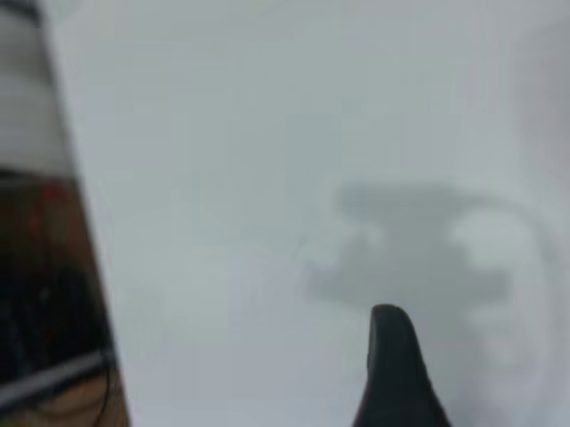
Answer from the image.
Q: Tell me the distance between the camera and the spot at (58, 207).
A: roughly 1881 millimeters
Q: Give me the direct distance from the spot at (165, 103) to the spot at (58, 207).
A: roughly 1511 millimeters
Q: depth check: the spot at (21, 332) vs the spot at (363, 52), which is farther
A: the spot at (21, 332)
